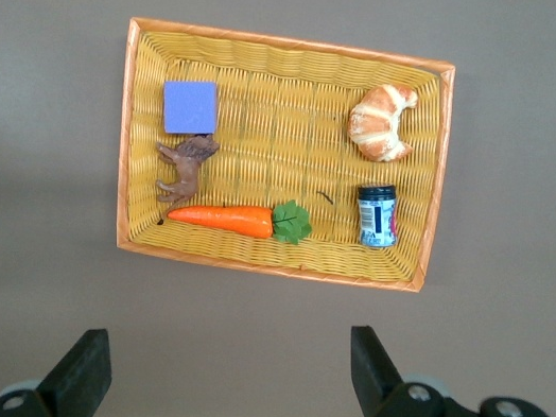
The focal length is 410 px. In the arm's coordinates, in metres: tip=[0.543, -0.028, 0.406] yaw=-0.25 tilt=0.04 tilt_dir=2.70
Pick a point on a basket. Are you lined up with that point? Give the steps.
Basket: at (289, 92)
Where the gripper would land: (260, 196)
Gap right in the picture ≈ 0.039 m
Gap up in the picture ≈ 0.137 m
Picture right, in the arm's axes = (cos(yaw), sin(yaw)) = (cos(-0.25), sin(-0.25)) = (0.969, -0.247)
Picture up, in the arm's axes = (-sin(yaw), cos(yaw)) = (0.247, 0.969)
Move = gap right × picture right + gap up × picture up = 0.039 × (0.969, -0.247) + 0.137 × (0.247, 0.969) = (0.072, 0.123) m
Target = tip + move = (0.543, -0.028) + (0.072, 0.123) = (0.615, 0.095) m
Length of the move = √(0.072² + 0.123²) = 0.143 m
Lined up (within 0.02 m)? 0.143 ≥ 0.02, so no
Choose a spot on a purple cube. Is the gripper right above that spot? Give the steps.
Purple cube: at (189, 100)
Where the gripper would land: (260, 196)
Gap right in the picture ≈ -0.080 m
Gap up in the picture ≈ 0.123 m
Picture right, in the arm's axes = (cos(yaw), sin(yaw)) = (cos(-0.25), sin(-0.25)) = (0.969, -0.247)
Picture up, in the arm's axes = (-sin(yaw), cos(yaw)) = (0.247, 0.969)
Move = gap right × picture right + gap up × picture up = -0.080 × (0.969, -0.247) + 0.123 × (0.247, 0.969) = (-0.047, 0.139) m
Target = tip + move = (0.543, -0.028) + (-0.047, 0.139) = (0.496, 0.111) m
Length of the move = √((-0.047)² + 0.139²) = 0.147 m
Lined up (within 0.02 m)? 0.147 ≥ 0.02, so no
